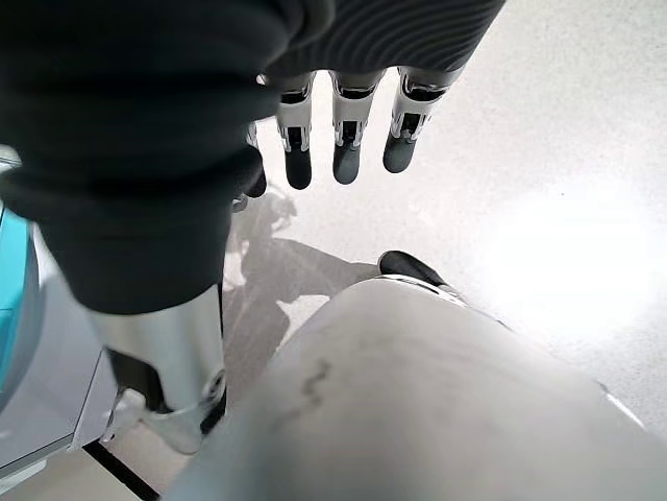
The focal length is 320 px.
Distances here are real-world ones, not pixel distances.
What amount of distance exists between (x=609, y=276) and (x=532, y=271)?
0.105 metres

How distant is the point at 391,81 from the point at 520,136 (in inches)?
9.65

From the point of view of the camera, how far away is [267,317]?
701 millimetres

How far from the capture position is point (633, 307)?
49.0cm

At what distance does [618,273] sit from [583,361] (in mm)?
149

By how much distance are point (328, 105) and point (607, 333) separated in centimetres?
62.1

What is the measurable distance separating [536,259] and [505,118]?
24.0 centimetres

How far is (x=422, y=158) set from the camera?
0.580m

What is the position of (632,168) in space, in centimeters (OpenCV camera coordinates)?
(45.9, -13.0, 48.2)

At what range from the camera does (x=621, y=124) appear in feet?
1.585

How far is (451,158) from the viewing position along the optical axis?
56.4 cm

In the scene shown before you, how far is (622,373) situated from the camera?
1.638 feet

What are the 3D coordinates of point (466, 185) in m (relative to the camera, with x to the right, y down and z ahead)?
(0.240, -0.120, 0.559)

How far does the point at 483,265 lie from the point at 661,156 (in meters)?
0.293

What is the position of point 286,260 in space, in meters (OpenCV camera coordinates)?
(-0.091, 0.014, 0.682)

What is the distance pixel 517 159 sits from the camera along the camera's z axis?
53.3 centimetres

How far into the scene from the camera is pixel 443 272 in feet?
1.904

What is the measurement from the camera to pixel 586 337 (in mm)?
514
